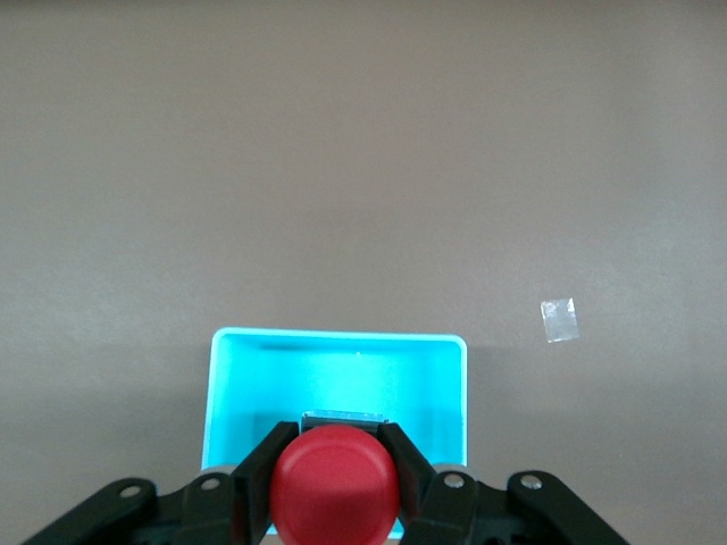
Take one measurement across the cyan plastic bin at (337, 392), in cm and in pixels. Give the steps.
Actual size ≈ 14.1 cm
Edges: (207, 398), (467, 398)
Size in pixels = 467 - 207 = 260 px
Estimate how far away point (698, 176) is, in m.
0.332
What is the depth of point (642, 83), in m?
0.344
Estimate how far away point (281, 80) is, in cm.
34.6
